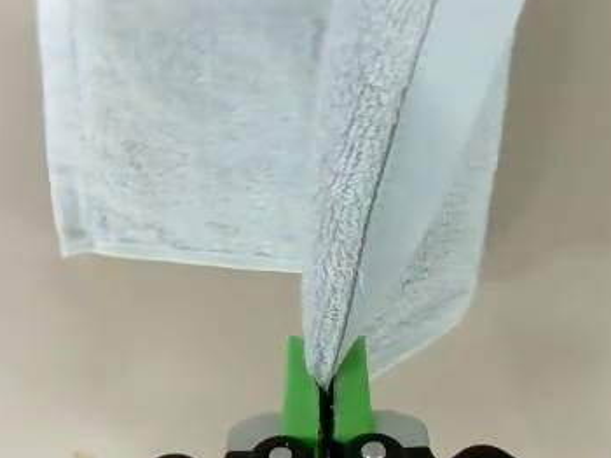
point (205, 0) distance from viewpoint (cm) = 24
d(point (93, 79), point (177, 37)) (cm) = 4
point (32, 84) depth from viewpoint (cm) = 27
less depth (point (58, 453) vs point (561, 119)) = point (561, 119)
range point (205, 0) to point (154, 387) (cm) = 20
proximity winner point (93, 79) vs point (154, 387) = point (93, 79)
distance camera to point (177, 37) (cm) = 25
